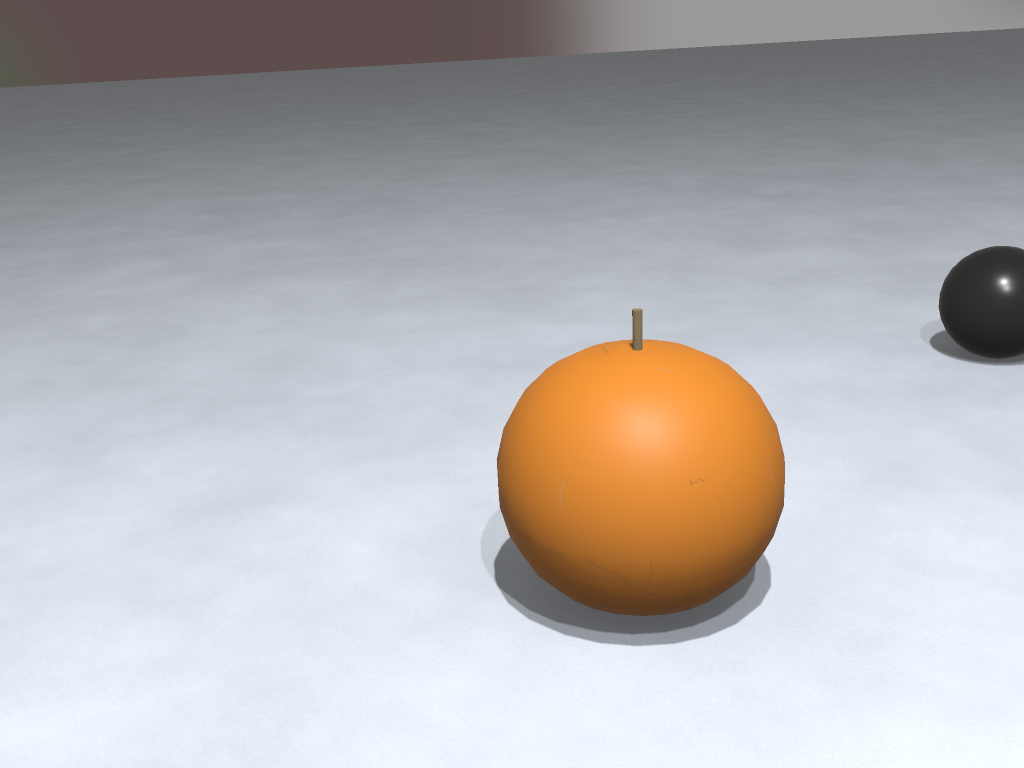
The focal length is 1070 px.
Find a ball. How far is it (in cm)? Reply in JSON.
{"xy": [986, 302], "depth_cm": 43.7}
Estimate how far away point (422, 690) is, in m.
0.251
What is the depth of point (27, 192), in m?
1.127
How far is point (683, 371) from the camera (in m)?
0.256
